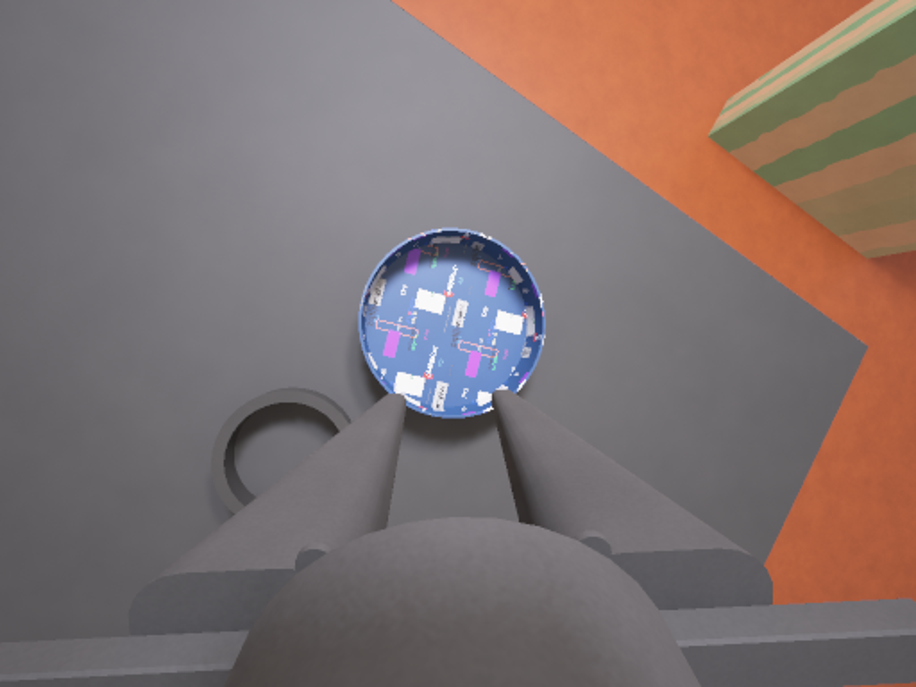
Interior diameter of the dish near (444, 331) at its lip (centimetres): 12.5 cm
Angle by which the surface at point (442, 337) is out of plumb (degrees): 90 degrees
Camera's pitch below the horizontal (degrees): 79 degrees
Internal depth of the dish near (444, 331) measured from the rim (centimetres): 2.6 cm
